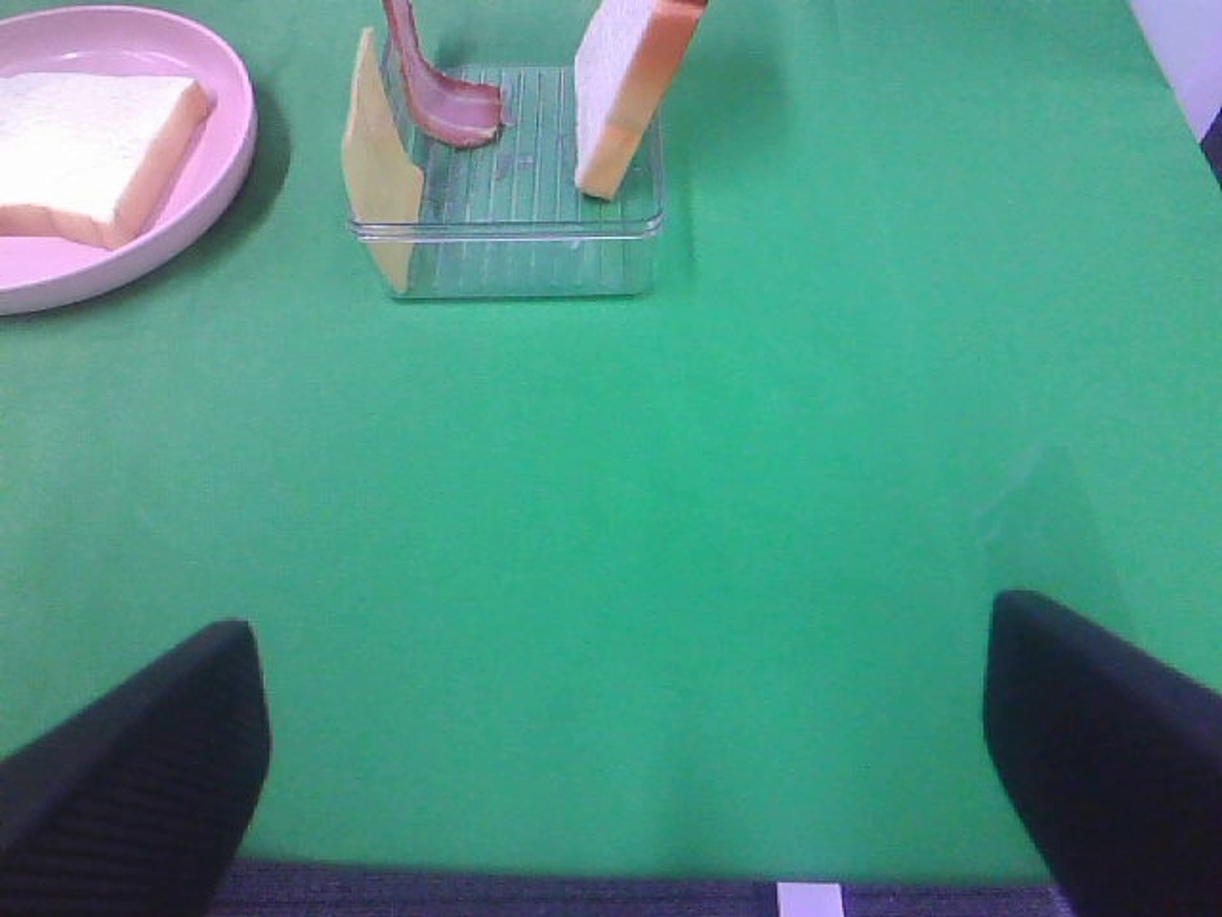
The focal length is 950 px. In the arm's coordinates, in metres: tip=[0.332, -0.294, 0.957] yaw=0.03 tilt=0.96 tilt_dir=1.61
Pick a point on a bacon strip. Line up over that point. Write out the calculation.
Bacon strip: pixel (455, 113)
Where the gripper would land: (606, 913)
Gap right in the image ~ -0.075 m
Gap up in the image ~ 0.374 m
Image right, in the arm's axes = (cos(yaw), sin(yaw)) = (cos(0.03), sin(0.03)) = (1.000, 0.030)
Image up, in the arm's axes = (-sin(yaw), cos(yaw)) = (-0.030, 1.000)
Move = gap right * image right + gap up * image up = -0.075 * (1.000, 0.030) + 0.374 * (-0.030, 1.000) = (-0.086, 0.372) m
New position = tip + move = (0.332, -0.294) + (-0.086, 0.372) = (0.246, 0.078) m
Distance to move = sqrt((-0.086)**2 + 0.372**2) = 0.382 m
Already lined up (within 0.02 m)? 0.382 >= 0.02, so no
